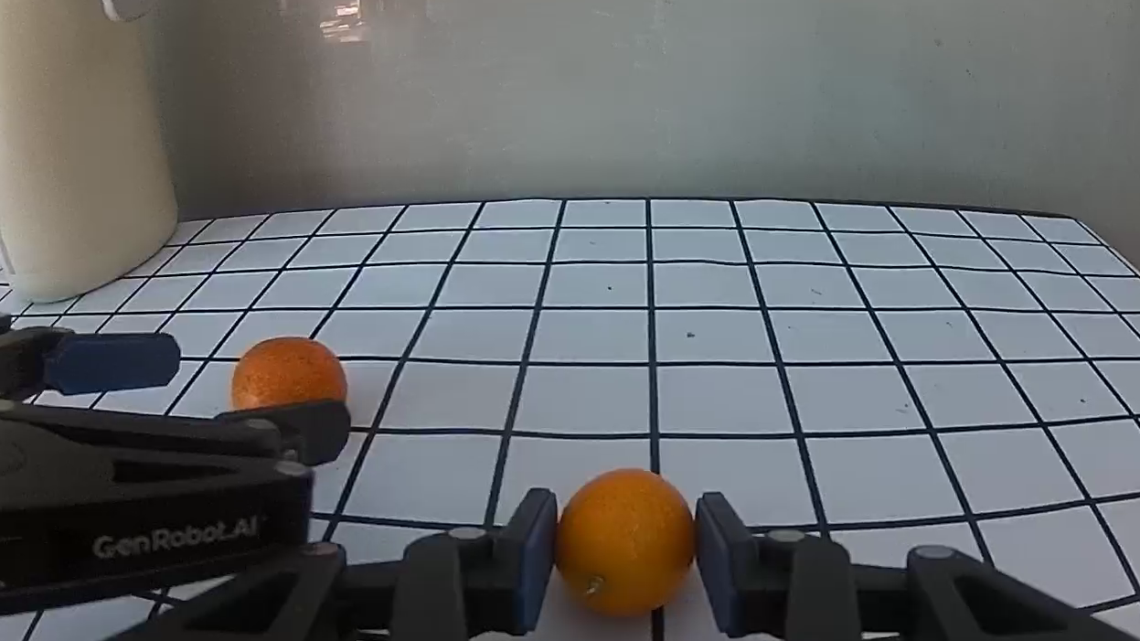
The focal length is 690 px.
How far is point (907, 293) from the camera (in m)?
0.284
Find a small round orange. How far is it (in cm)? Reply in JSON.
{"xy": [625, 531], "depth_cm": 12.6}
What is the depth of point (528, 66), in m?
0.382
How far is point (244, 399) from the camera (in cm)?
19.4
